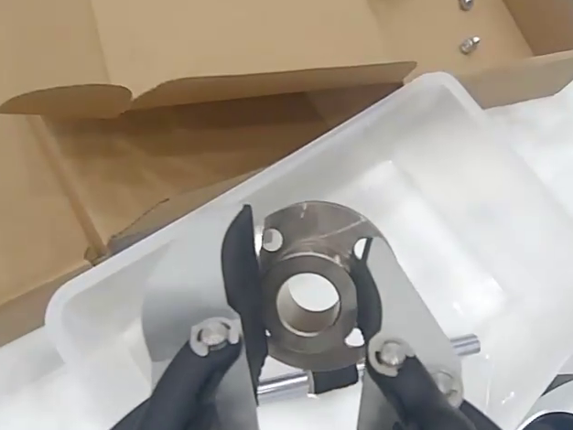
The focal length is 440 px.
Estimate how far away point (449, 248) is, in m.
0.370
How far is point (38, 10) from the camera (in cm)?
25.0
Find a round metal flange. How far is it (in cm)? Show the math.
Position in the image: (308, 236)
Endpoints: (300, 368), (324, 202)
Size in pixels = √((324 − 300)² + (368 − 202)²) = 168 px
True size ≈ 5.1 cm
Distance from the camera = focal length × true size / size in pixels = 440 × 5.1 / 168 = 13.4 cm
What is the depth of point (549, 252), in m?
0.302
